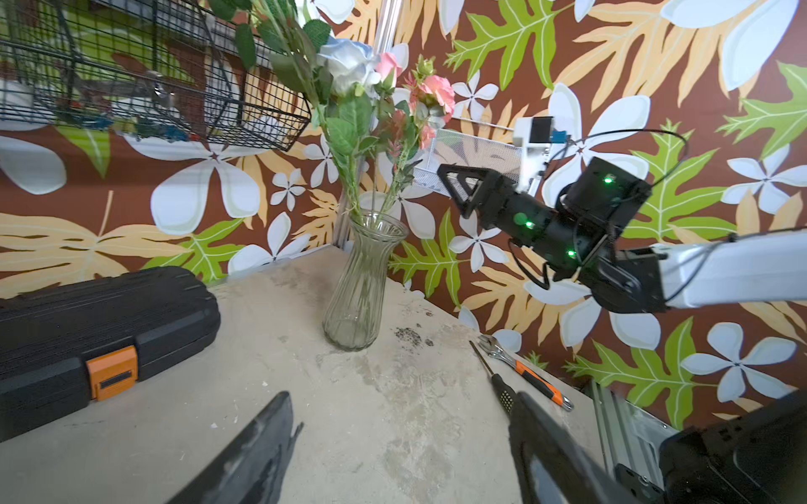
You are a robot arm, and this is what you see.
forward fingertip travel left to the black case at x=152, y=310 = 22.0 cm.
required lateral move for the black case at x=152, y=310 = Left.
camera range to the vase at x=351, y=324 = 46.9 cm.
the vase lateral offset from the gripper axis = 8.3 cm left.
